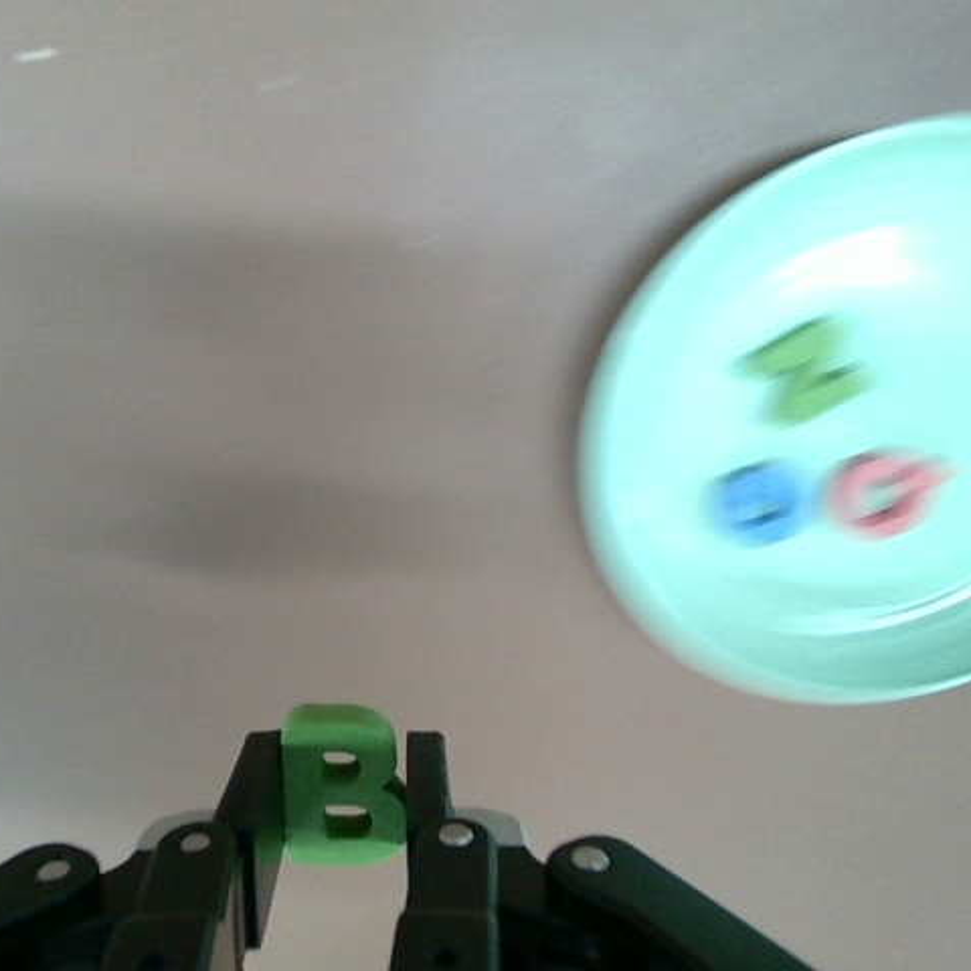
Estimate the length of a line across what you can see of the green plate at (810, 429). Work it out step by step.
Actual size ≈ 19.1 cm
Opposite edges: (809, 156), (809, 700)
Size in pixels = 700 - 156 = 544 px
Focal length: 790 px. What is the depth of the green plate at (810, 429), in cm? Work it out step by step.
Depth = focal length · actual size / size in pixels = 790 · 19.1 / 544 = 27.7 cm
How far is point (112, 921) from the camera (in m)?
0.106
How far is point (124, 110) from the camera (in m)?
0.261
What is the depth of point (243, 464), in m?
0.301
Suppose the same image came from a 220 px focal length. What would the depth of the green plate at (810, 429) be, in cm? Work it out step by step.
Depth = focal length · actual size / size in pixels = 220 · 19.1 / 544 = 7.7 cm
